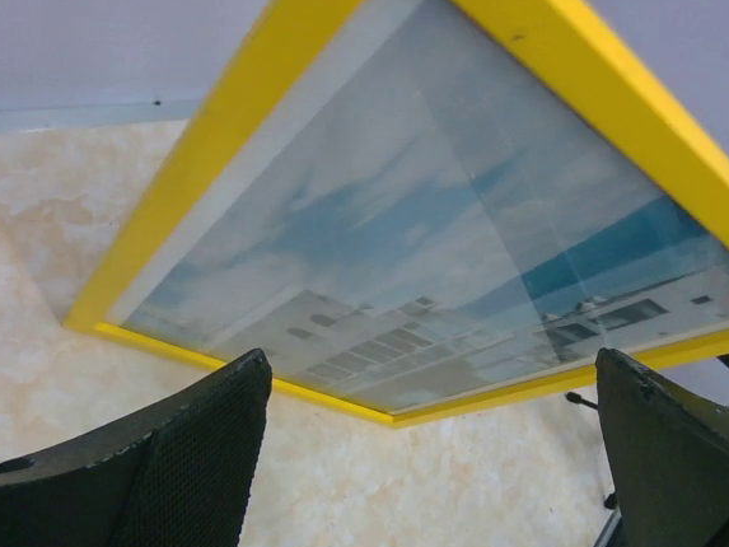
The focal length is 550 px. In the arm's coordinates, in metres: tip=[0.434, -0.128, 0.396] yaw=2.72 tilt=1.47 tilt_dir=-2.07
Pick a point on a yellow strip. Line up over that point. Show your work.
Yellow strip: pixel (538, 18)
Spot straight below the gripper: (111, 535)
Gap right in the picture ≈ 0.000 m
Gap up in the picture ≈ 0.098 m
Picture right, in the arm's axes = (cos(yaw), sin(yaw)) = (cos(2.72), sin(2.72)) = (-0.912, 0.409)
Picture up, in the arm's axes = (-sin(yaw), cos(yaw)) = (-0.409, -0.912)
Move = gap right * picture right + gap up * picture up = 0.000 * (-0.912, 0.409) + 0.098 * (-0.409, -0.912) = (-0.040, -0.089) m
New position = tip + move = (0.434, -0.128) + (-0.040, -0.089) = (0.394, -0.217) m
Length of the move = sqrt((-0.040)^2 + (-0.089)^2) = 0.098 m
Lined up before moving (within 0.02 m)? 0.098 >= 0.02, so no
